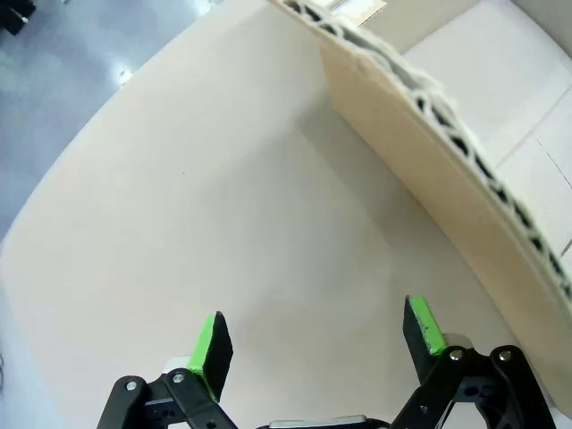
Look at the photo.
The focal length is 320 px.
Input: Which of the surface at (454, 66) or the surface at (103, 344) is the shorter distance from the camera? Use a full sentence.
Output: Between the surface at (103, 344) and the surface at (454, 66), the nearer to the camera turns out to be the surface at (454, 66).
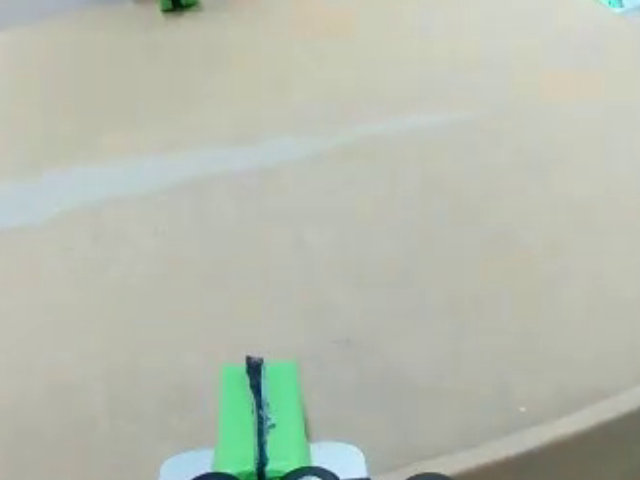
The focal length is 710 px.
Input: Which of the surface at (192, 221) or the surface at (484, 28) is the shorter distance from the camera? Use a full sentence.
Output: Between the surface at (484, 28) and the surface at (192, 221), the nearer to the camera turns out to be the surface at (192, 221).
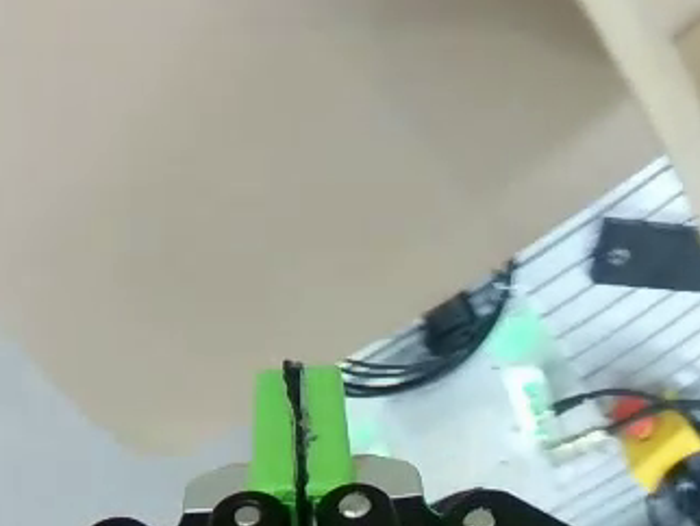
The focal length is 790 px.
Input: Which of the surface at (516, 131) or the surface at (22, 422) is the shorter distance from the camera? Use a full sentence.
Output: Between the surface at (22, 422) and the surface at (516, 131), the nearer to the camera turns out to be the surface at (516, 131).
